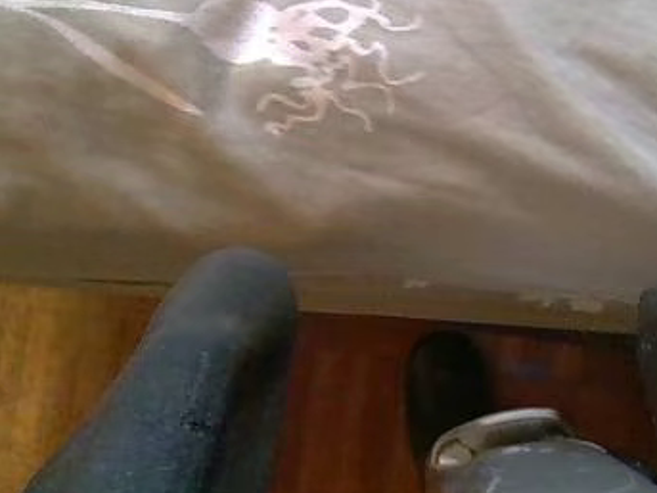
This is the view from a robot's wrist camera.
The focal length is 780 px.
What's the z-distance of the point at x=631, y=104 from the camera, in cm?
22 cm.

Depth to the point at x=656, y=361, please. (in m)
0.09 m.

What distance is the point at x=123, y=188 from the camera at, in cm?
26 cm.

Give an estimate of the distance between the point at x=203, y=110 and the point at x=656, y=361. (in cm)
18 cm.

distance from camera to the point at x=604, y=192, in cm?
23 cm.

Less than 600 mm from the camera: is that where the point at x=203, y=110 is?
Yes.

